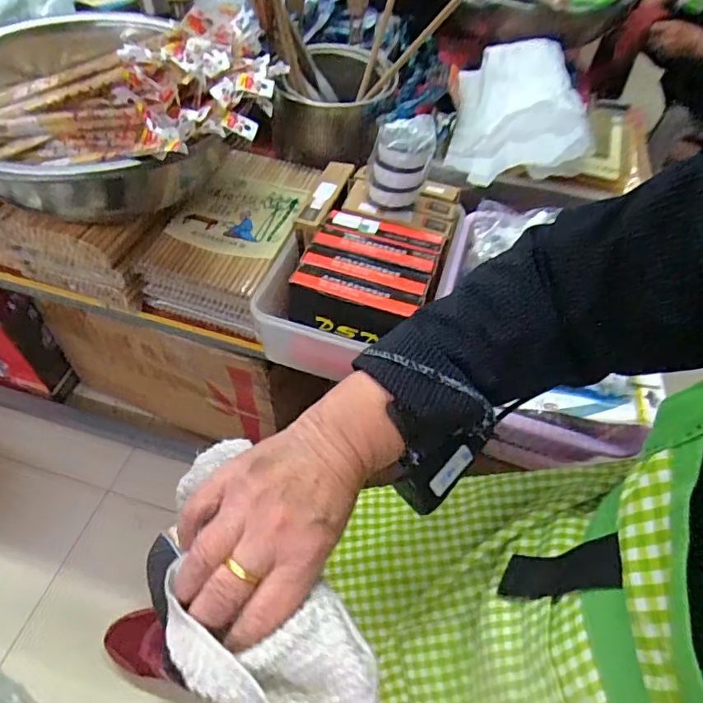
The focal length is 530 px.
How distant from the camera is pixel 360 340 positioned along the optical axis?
0.522 metres

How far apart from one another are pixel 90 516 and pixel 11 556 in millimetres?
130

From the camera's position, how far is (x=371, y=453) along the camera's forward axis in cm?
32.3

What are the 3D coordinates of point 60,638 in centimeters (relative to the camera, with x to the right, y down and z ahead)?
(-45.3, 44.6, 82.6)

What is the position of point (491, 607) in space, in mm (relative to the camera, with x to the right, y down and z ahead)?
(94, 171, 355)

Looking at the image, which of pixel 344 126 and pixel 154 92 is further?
pixel 344 126

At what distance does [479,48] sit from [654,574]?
990 millimetres

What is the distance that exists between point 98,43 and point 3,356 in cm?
58.7

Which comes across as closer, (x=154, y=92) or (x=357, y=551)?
(x=357, y=551)

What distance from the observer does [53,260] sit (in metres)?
0.608

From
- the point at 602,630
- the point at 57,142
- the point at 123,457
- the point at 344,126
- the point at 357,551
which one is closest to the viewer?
the point at 602,630

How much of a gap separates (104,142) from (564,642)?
21.93 inches

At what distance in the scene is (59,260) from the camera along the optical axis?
60.5 centimetres

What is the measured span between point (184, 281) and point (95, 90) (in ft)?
0.644

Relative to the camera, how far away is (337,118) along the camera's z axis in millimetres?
672

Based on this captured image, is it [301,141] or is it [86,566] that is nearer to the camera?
[301,141]

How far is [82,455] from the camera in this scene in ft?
3.249

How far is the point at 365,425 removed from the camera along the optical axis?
0.326 m

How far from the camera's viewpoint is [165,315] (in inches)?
24.74

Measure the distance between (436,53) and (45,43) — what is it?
593 millimetres

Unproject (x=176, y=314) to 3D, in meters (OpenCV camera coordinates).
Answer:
(-0.205, -0.044, 0.623)

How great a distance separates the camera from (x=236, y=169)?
0.685 meters

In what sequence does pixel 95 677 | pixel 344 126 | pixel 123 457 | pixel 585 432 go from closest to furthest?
1. pixel 585 432
2. pixel 344 126
3. pixel 95 677
4. pixel 123 457
